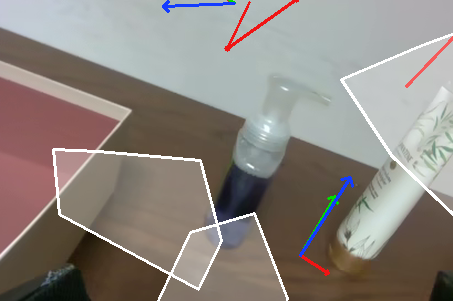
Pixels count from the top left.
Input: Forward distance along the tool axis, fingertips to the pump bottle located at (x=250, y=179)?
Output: Approximately 8.0 inches
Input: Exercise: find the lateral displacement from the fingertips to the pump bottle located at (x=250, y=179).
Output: 0.1 inches left
